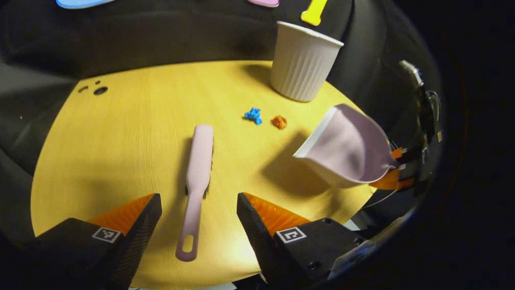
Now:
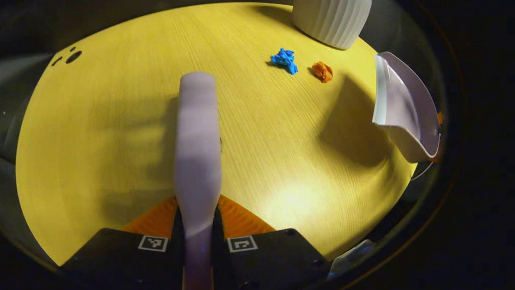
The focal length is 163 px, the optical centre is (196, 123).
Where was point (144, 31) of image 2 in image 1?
[160, 82]
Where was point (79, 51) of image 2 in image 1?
[105, 87]
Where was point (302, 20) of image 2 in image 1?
[276, 78]
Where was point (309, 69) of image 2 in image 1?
[271, 121]
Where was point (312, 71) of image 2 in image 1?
[272, 122]
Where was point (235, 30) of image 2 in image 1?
[223, 89]
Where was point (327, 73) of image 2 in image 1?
[282, 123]
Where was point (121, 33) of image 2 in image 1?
[143, 79]
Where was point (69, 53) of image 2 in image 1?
[95, 85]
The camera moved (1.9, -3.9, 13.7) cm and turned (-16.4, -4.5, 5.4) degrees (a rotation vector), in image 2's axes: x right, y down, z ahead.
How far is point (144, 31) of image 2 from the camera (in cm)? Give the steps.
Match in image 1: (160, 82)
Lens distortion: too large to triangulate
Depth by eye ≈ 28.5 cm
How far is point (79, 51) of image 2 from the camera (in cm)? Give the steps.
Match in image 1: (105, 87)
Lens distortion: too large to triangulate
Depth by eye ≈ 29.7 cm
